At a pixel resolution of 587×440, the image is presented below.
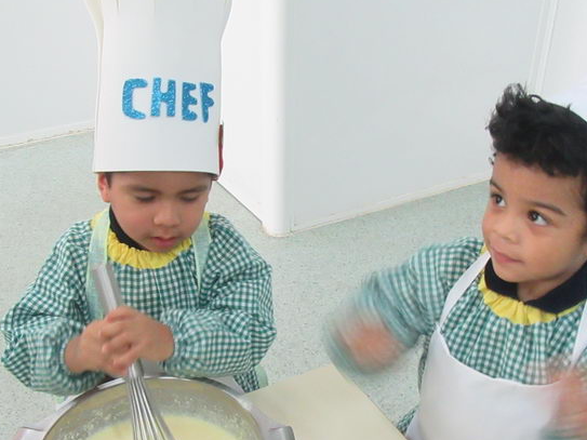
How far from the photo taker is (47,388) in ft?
2.66

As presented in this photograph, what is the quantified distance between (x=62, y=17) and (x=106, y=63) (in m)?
1.82

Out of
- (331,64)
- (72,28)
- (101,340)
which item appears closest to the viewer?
(101,340)

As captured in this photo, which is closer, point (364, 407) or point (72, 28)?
point (364, 407)

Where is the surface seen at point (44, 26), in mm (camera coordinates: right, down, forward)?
(-755, -584, 2420)

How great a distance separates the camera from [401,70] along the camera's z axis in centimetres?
198

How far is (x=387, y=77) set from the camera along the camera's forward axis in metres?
1.96

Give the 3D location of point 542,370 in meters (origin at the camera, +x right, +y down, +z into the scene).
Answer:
(0.25, 0.15, 0.78)

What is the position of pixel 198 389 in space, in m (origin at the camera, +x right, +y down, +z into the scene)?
(-0.09, 0.16, 0.74)

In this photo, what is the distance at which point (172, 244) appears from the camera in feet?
2.76

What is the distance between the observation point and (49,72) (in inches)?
97.6

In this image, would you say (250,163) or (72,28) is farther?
(72,28)

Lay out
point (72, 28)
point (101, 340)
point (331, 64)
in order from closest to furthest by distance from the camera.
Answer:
1. point (101, 340)
2. point (331, 64)
3. point (72, 28)

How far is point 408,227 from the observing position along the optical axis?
81.5 inches

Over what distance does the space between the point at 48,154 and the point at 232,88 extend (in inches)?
28.9

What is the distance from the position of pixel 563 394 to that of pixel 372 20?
128 centimetres

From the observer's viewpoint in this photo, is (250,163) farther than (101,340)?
Yes

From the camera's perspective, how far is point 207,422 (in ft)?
2.45

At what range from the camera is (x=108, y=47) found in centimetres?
76

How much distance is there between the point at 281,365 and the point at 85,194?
2.99 ft

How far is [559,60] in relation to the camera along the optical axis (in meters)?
2.17

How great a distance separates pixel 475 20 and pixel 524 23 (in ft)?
0.59

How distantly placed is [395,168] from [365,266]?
35 centimetres
